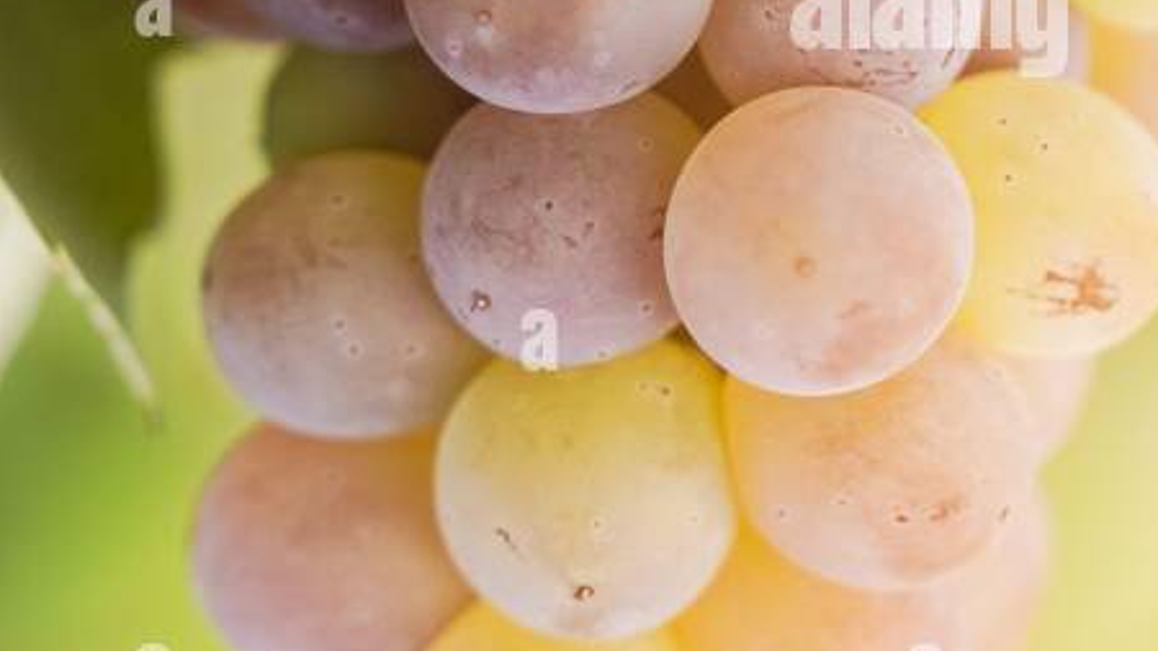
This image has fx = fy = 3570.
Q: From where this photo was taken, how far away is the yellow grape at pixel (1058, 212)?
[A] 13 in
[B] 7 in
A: B
